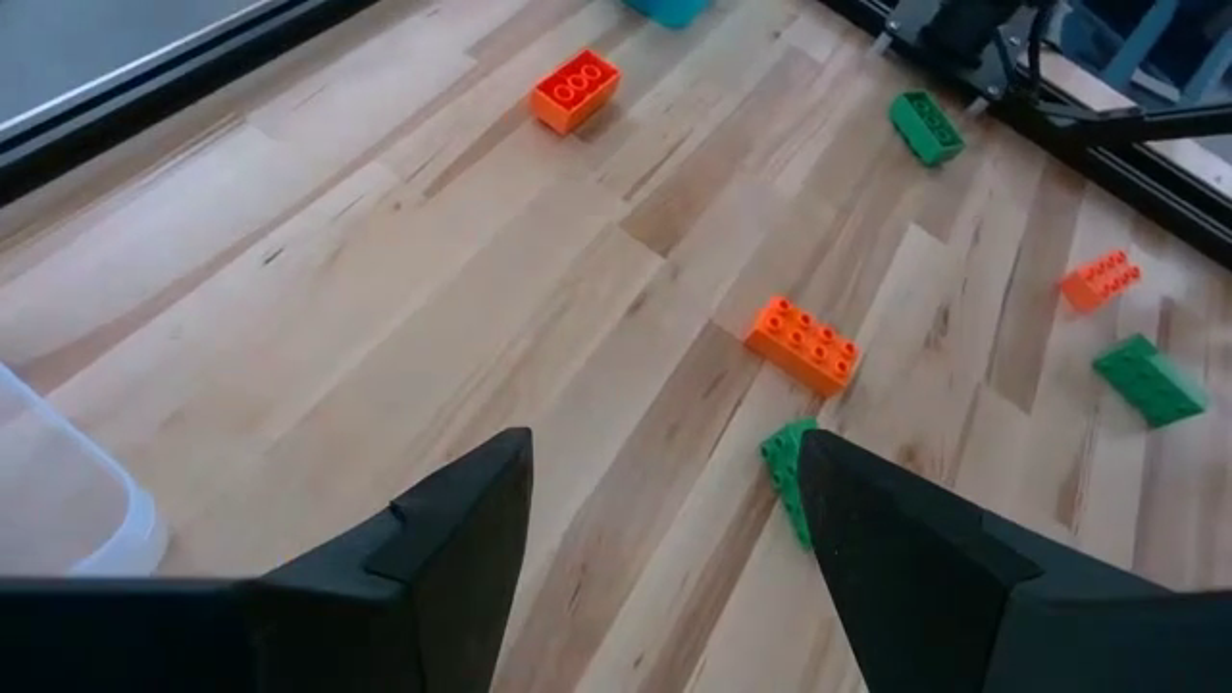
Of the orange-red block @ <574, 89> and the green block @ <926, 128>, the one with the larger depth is the green block.
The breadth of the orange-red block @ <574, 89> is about 3.8cm.
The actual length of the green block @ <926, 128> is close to 6.7cm.
